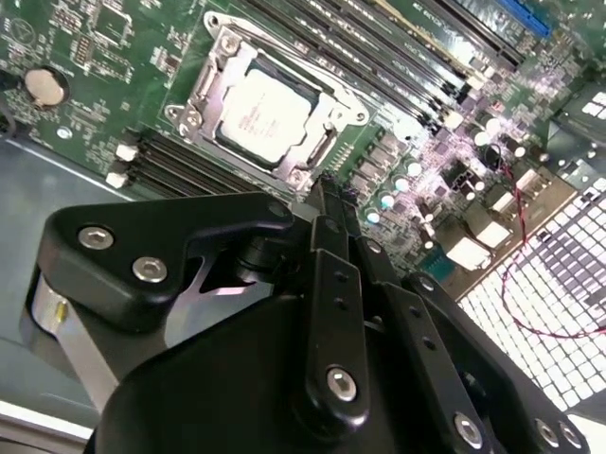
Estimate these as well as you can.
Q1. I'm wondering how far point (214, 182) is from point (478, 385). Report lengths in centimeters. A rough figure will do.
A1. 19 cm

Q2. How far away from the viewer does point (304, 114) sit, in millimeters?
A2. 210 mm

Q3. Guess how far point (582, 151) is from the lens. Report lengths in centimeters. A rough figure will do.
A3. 21 cm

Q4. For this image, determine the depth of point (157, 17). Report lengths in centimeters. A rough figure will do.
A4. 19 cm

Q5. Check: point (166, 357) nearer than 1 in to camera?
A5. nope

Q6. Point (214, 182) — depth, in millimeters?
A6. 240 mm

